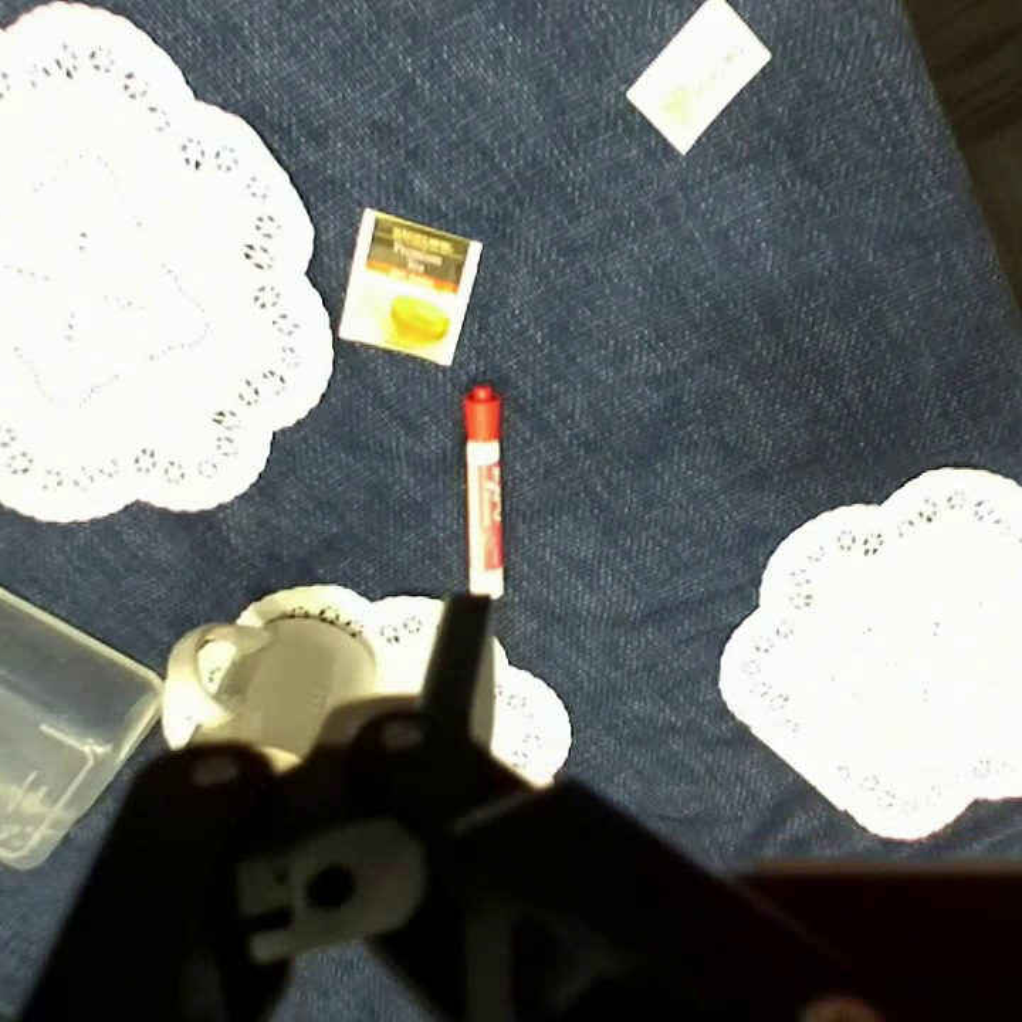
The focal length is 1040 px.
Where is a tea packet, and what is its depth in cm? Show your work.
Pixel: (410, 287)
Edge pixels: (391, 350), (424, 226)
Span in pixels = sqrt((424 - 391)^2 + (350 - 226)^2) = 128 px
Physical span: about 6.4 cm
Distance = focal length * physical span / span in pixels = 1040 * 6.4 / 128 = 52.0 cm
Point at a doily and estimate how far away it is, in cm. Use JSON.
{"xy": [535, 721], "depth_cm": 63.2}
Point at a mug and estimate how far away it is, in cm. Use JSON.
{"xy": [300, 683], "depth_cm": 52.8}
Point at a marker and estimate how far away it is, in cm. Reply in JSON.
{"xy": [484, 496], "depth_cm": 55.1}
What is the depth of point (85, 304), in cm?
50.6
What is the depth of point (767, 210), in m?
0.505
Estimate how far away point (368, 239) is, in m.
0.500
